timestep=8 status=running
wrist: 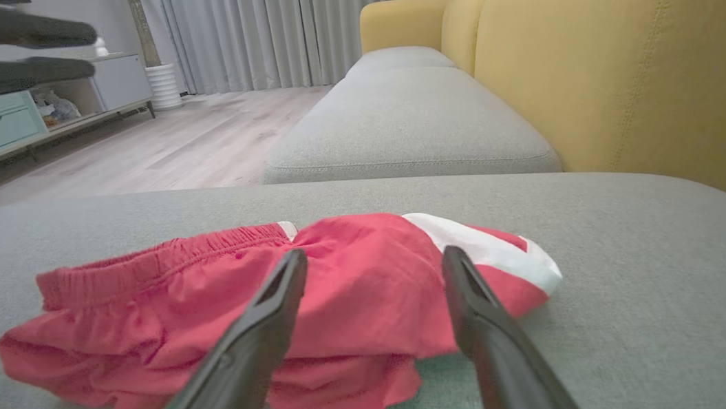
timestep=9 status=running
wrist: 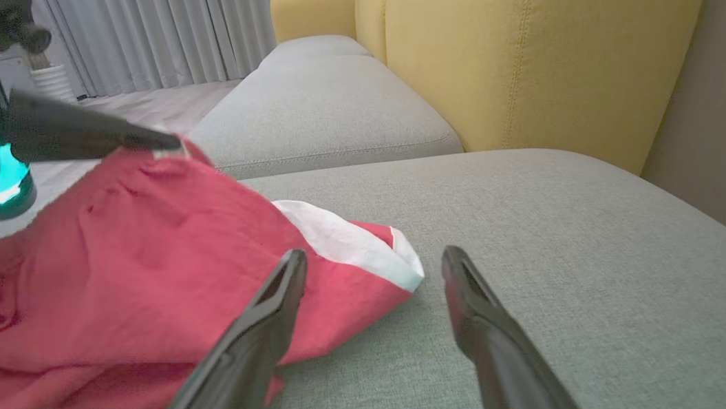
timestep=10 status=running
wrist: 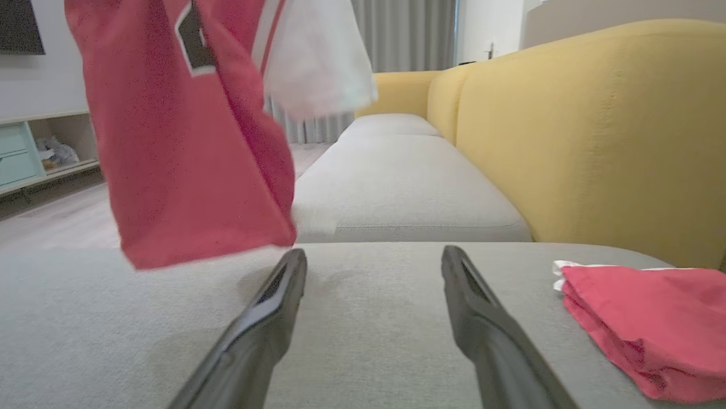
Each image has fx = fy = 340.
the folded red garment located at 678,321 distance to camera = 0.24 metres
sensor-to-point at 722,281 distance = 0.28 metres
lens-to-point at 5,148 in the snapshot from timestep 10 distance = 1.77 metres
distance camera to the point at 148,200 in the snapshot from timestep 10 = 0.27 metres
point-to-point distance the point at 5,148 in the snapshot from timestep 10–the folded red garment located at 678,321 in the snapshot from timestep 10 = 2.65 metres
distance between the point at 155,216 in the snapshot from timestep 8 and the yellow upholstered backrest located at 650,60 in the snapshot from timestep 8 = 0.65 metres
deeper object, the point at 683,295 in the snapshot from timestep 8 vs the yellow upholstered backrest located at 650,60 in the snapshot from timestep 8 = The yellow upholstered backrest located at 650,60 in the snapshot from timestep 8
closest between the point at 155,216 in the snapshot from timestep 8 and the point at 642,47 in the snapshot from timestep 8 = The point at 155,216 in the snapshot from timestep 8
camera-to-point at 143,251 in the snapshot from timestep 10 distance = 0.28 metres
